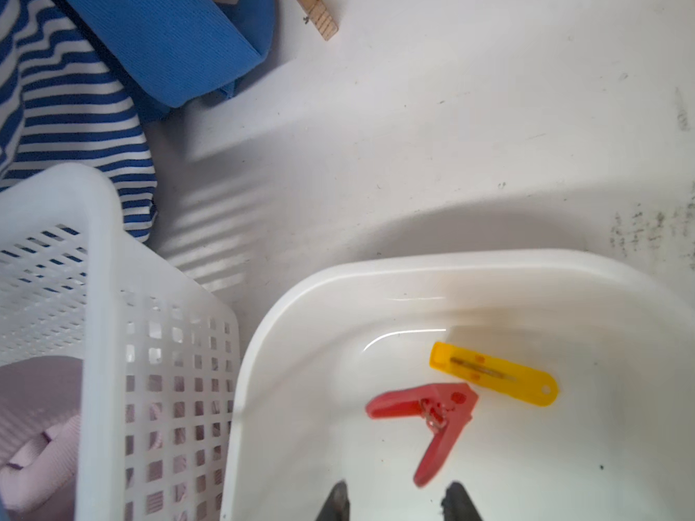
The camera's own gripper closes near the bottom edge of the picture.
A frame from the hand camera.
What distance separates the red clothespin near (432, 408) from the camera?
about 17.0 cm
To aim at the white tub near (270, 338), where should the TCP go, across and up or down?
5.0 cm left, then 1.2 cm up
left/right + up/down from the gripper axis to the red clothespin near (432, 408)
1.8 cm right, then 3.2 cm down
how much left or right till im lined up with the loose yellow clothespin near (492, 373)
4.4 cm right
